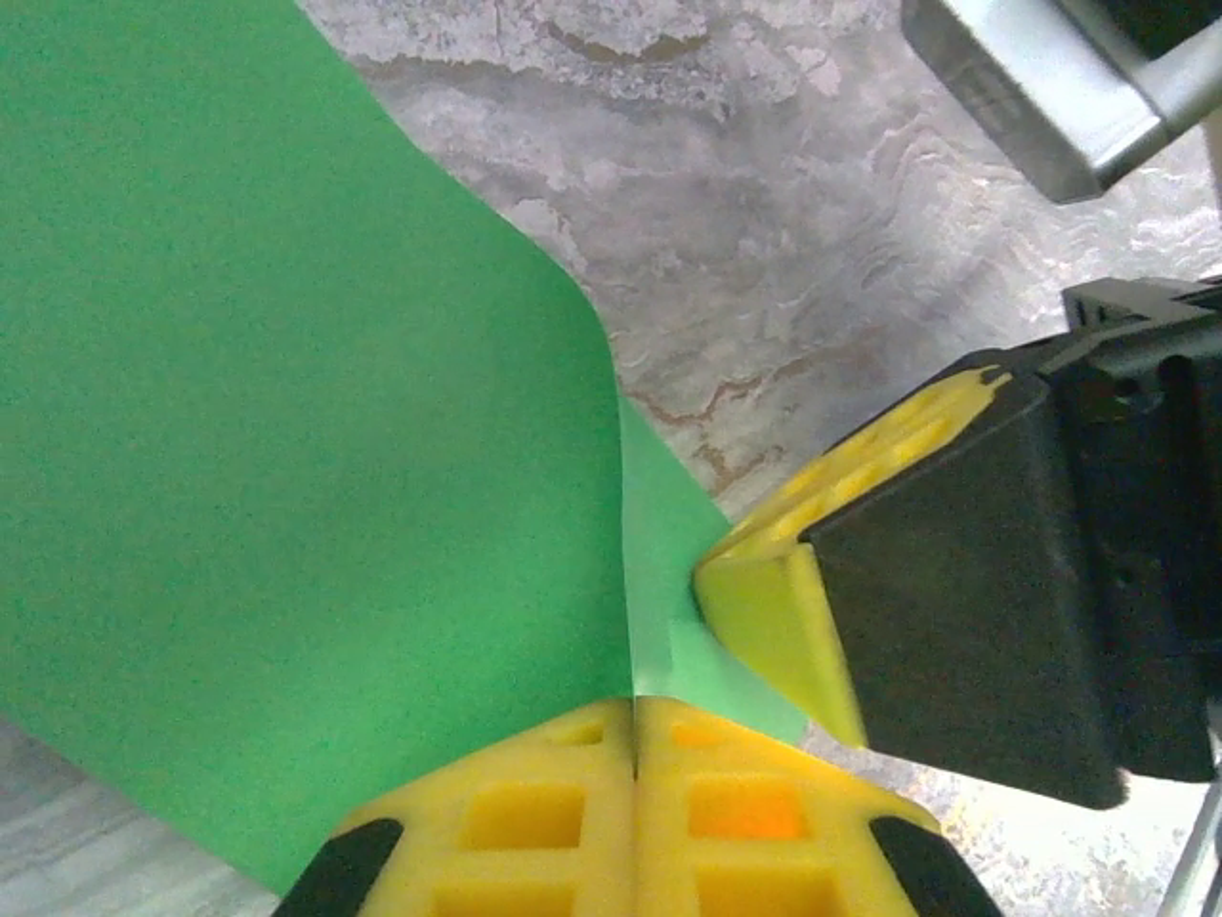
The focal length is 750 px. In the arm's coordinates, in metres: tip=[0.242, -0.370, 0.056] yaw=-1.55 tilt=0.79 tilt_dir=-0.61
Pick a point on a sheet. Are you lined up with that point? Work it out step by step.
Sheet: at (327, 480)
Where the gripper would land, going straight down: (514, 700)
Error right in the picture ≈ -0.032 m
Error up in the picture ≈ 0.035 m
Picture right, in the arm's axes = (cos(yaw), sin(yaw)) = (cos(-1.55), sin(-1.55)) = (0.021, -1.000)
Picture up, in the arm's axes = (-sin(yaw), cos(yaw)) = (1.000, 0.021)
Move = error right × picture right + error up × picture up = -0.032 × (0.021, -1.000) + 0.035 × (1.000, 0.021) = (0.034, 0.033) m
New position = tip + move = (0.242, -0.370) + (0.034, 0.033) = (0.276, -0.337) m
Length of the move = √(0.034² + 0.033²) = 0.047 m
Lined up (within 0.02 m)? 0.047 ≥ 0.02, so no
